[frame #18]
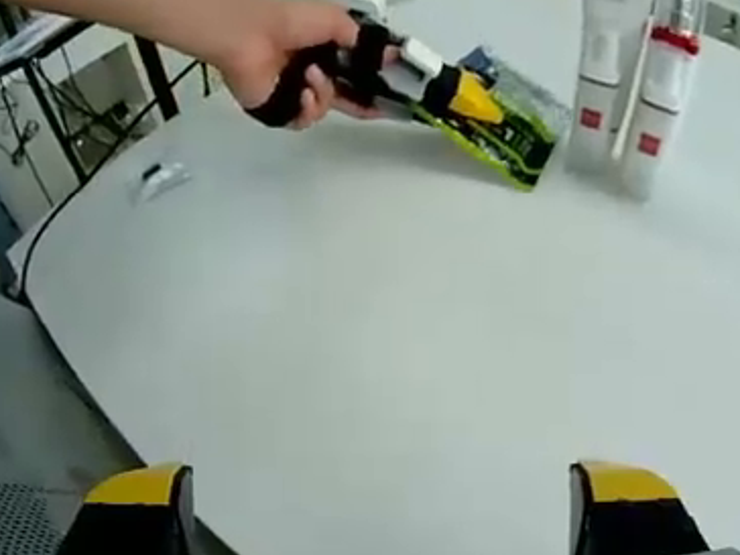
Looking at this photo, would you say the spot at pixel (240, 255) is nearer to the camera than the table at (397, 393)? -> No
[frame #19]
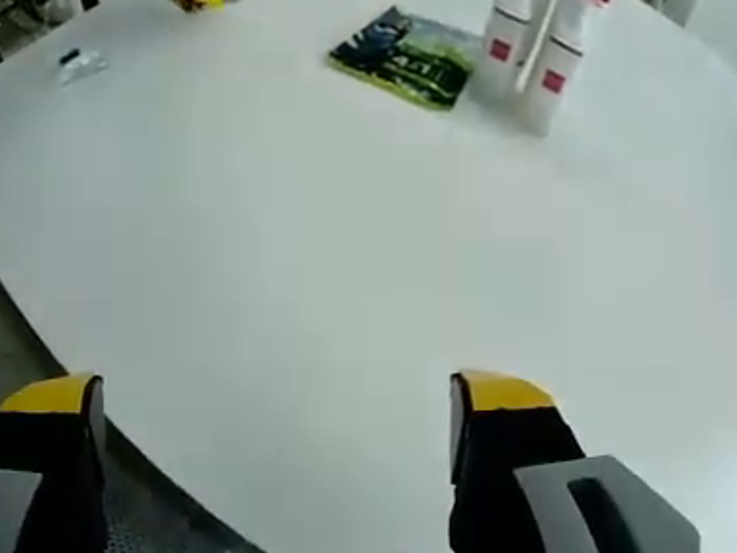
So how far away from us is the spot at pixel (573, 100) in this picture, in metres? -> The camera is 0.347 meters from the spot at pixel (573, 100).
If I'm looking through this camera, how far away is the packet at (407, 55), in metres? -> I'd say 0.325 meters.
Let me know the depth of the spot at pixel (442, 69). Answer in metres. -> Close to 0.321 meters.
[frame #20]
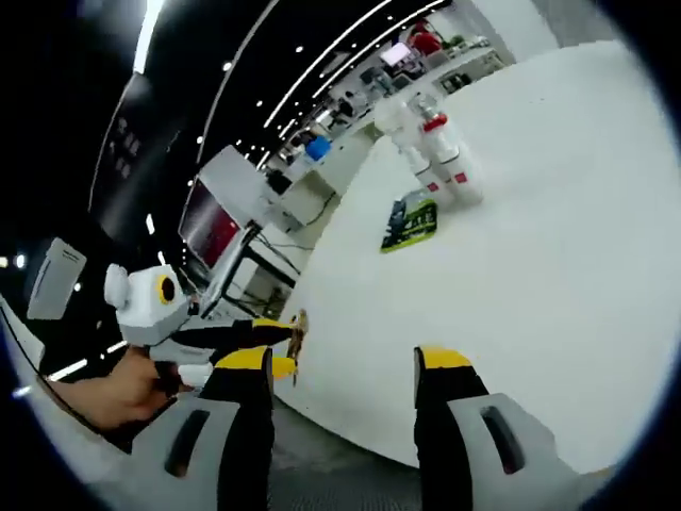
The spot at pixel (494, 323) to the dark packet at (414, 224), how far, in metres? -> About 0.227 meters, straight-line.
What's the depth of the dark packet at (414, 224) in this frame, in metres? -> Looks like 0.363 meters.
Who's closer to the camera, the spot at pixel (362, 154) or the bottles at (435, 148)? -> The bottles at (435, 148) are in front.
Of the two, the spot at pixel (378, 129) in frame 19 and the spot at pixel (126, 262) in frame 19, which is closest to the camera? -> The spot at pixel (126, 262) in frame 19 is closest.
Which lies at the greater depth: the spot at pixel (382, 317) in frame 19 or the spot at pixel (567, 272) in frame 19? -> Farther: the spot at pixel (567, 272) in frame 19
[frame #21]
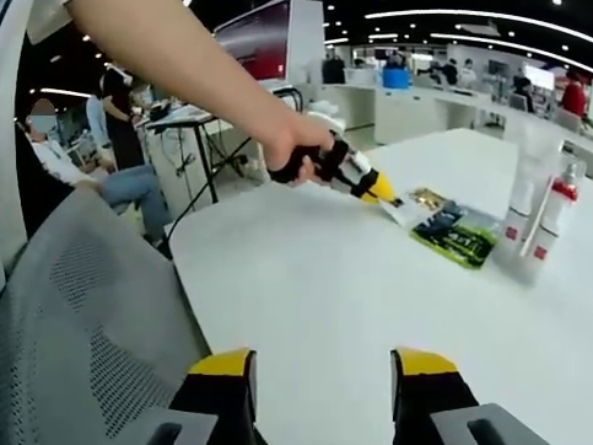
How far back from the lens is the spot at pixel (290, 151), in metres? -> Maybe 0.331 meters.
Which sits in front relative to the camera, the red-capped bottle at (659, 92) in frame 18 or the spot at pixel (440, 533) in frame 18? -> Looks like the spot at pixel (440, 533) in frame 18.
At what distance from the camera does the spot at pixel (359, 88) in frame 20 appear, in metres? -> That's 4.702 meters.
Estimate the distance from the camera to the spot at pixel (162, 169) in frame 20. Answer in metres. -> That's 2.698 meters.
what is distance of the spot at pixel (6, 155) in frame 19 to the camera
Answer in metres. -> Looks like 0.208 meters.
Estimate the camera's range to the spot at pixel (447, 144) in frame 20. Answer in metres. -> Depth: 0.237 meters.
